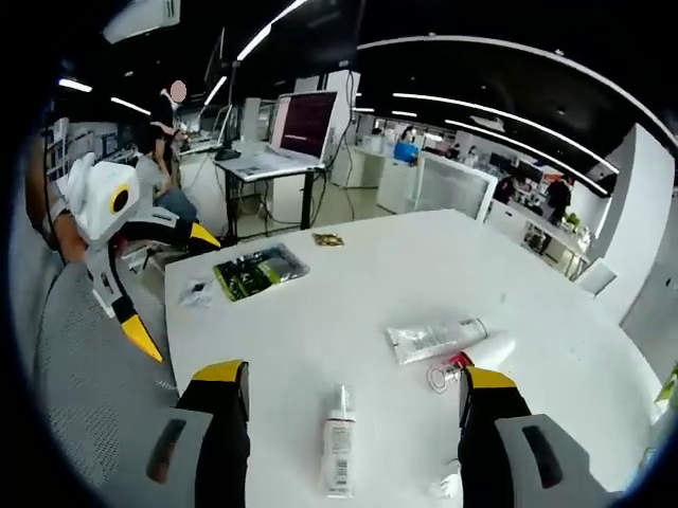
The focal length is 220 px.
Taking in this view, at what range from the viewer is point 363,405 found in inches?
8.43

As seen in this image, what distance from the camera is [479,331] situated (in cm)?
29.6

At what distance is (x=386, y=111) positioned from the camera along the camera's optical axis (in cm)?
455.8

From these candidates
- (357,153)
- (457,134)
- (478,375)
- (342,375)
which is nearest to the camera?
(478,375)

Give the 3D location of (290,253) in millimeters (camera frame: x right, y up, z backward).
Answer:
(-125, 25, -439)

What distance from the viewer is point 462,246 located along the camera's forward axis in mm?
643

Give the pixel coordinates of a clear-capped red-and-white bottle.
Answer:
[463,356]

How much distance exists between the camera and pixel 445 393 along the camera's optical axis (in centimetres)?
23.6

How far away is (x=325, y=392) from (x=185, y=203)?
5.248 feet

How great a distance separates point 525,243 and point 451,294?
13.368 feet

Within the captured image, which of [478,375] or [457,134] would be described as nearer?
[478,375]

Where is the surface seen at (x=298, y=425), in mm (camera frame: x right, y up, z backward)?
(-56, -163, -181)

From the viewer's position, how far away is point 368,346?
28.7 cm

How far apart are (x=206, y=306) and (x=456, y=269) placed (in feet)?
1.727

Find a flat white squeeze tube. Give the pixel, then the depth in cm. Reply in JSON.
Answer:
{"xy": [435, 340], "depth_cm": 28.7}

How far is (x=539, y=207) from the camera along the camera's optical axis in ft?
9.002

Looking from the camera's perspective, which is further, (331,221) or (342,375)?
(331,221)

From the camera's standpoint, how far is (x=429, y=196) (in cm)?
118.8

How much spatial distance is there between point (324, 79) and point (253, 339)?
0.804m
